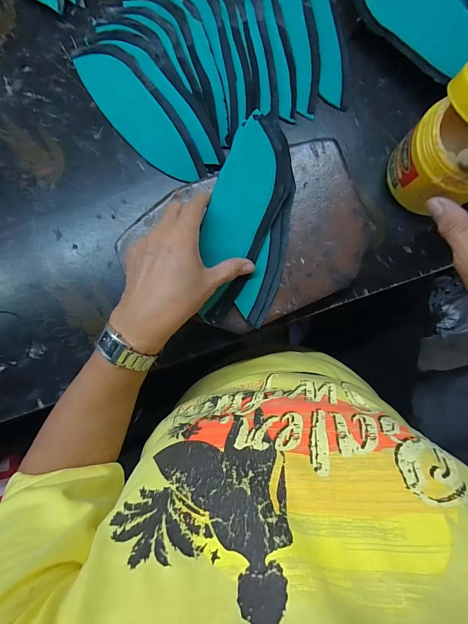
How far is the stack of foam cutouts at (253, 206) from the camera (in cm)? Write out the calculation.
Edge pixels: (253, 112), (219, 324)
True size ≈ 22.8 cm
Apparent size = √((253 - 219)² + (324 - 112)²) = 215 px
Focal length ≈ 300 px
Depth = focal length × true size / apparent size = 300 × 22.8 / 215 = 31.8 cm
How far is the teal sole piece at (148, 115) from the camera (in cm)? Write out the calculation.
Edge pixels: (86, 50), (193, 181)
True size ≈ 19.9 cm
Apparent size = √((193 - 86)² + (181 - 50)²) = 169 px
Depth = focal length × true size / apparent size = 300 × 19.9 / 169 = 35.3 cm
